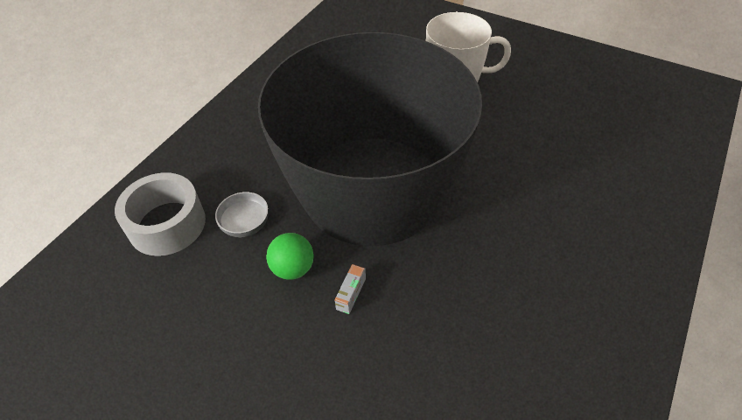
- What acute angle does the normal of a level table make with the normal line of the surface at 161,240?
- 90°
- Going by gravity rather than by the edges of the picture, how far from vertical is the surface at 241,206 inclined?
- 89°
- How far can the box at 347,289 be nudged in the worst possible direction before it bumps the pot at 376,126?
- 38 millimetres
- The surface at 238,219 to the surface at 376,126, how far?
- 244 millimetres
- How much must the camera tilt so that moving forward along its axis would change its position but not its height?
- 51°
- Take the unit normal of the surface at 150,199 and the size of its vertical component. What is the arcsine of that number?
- 0°
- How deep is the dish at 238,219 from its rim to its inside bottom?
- 13 millimetres
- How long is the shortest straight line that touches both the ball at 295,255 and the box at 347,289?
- 46 millimetres
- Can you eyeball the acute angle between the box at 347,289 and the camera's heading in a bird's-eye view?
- 23°
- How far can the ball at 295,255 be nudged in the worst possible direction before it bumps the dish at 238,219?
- 46 millimetres
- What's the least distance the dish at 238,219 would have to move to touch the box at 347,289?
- 139 millimetres
